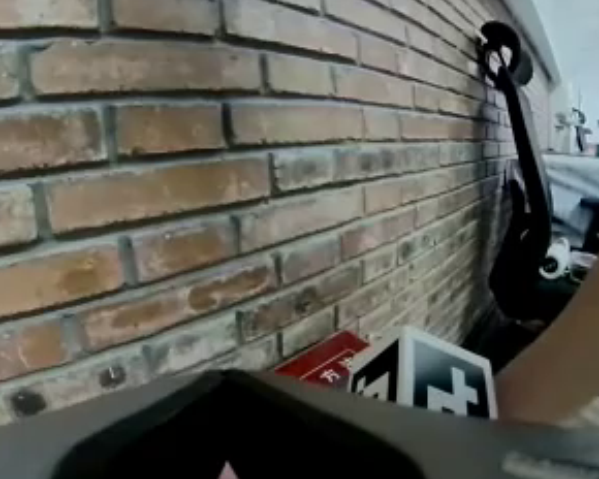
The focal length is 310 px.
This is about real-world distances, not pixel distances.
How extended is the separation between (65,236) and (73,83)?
0.429 feet

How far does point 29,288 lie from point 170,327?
14.6 centimetres

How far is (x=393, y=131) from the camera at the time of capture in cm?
53.2

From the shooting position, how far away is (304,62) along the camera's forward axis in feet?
1.195

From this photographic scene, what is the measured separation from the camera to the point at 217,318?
341mm

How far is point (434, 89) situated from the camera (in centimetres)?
63.5

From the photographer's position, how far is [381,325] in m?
0.620

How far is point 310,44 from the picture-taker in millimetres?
367

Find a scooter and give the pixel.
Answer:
(531,188)

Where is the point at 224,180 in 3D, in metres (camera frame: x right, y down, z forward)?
(-0.076, -0.062, 0.313)

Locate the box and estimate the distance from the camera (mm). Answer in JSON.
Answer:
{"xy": [319, 360], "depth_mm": 418}

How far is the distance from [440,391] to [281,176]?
11.05 inches

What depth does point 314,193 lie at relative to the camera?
0.416 metres

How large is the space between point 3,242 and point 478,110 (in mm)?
1094

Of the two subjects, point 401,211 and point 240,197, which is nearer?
point 240,197

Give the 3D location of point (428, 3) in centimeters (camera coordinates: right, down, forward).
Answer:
(31.3, -50.6, 59.3)

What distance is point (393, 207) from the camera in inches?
22.34

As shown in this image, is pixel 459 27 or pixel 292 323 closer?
pixel 292 323

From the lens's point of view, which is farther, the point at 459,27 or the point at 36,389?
the point at 459,27
